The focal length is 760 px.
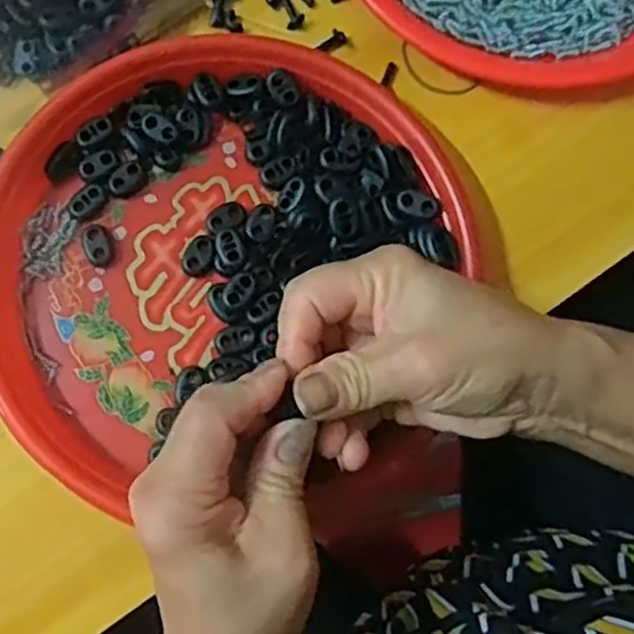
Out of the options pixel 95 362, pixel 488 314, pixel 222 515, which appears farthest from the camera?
pixel 95 362

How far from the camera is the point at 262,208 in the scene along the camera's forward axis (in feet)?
1.245

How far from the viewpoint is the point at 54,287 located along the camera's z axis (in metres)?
0.365

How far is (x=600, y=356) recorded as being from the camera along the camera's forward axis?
30.2 cm

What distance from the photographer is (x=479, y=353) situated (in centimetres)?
27.7

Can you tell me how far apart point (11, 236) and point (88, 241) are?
37mm

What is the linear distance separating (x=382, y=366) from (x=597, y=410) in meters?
0.088

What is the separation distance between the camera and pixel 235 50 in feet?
1.218

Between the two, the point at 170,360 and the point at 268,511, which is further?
the point at 170,360

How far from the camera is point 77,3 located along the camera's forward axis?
36.5 centimetres

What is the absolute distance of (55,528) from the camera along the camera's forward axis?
0.366 meters

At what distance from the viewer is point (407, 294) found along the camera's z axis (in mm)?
297

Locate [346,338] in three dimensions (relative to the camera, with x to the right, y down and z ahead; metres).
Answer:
(0.011, 0.008, 0.323)

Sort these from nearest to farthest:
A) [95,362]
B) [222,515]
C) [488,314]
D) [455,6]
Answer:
[222,515]
[488,314]
[95,362]
[455,6]

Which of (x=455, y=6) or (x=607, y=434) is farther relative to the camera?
(x=455, y=6)

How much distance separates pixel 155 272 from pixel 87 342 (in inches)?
1.90

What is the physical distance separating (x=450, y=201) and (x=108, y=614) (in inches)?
10.22

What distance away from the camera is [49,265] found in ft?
1.201

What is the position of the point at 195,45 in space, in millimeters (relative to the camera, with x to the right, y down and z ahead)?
(-61, -136, 365)

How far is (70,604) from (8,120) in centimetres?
24.5

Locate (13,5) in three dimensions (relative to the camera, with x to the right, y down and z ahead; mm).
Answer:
(-158, -162, 368)

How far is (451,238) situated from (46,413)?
211 millimetres

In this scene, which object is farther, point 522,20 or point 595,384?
point 522,20
